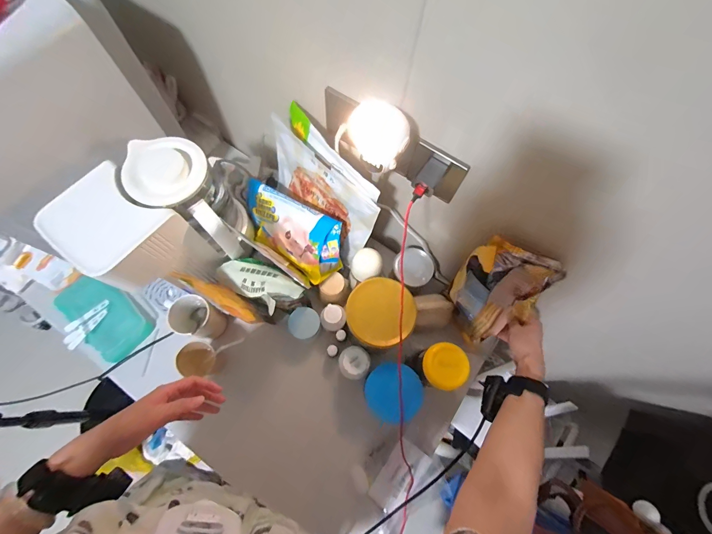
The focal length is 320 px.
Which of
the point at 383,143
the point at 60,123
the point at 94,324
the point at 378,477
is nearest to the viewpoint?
the point at 383,143

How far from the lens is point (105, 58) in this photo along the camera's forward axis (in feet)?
1.631

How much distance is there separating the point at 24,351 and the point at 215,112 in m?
1.607

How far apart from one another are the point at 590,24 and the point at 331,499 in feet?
2.879

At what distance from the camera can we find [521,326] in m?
0.569

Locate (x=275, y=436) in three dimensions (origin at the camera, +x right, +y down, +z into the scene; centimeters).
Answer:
(-18.5, 38.6, 72.3)

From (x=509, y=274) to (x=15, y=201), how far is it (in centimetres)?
80.2

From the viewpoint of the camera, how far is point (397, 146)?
0.427 m

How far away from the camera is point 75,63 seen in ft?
1.508

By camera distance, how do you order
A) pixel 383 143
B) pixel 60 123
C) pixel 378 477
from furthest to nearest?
1. pixel 378 477
2. pixel 60 123
3. pixel 383 143

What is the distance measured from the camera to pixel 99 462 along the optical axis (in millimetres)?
379

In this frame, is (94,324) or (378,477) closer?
(378,477)

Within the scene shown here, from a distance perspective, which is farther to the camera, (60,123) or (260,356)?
(260,356)

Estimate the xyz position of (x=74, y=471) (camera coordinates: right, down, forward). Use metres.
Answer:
(-0.319, 0.232, 0.359)

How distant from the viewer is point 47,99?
1.483 ft

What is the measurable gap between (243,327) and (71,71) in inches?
20.14

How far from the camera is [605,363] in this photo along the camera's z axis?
68.6 cm

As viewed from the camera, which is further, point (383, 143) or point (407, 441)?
point (407, 441)

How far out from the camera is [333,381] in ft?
2.232

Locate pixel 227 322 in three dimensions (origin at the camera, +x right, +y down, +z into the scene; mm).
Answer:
(-279, 120, 689)

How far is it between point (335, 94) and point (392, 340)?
415 mm

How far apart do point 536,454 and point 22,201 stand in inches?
32.01

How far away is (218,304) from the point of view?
0.527m
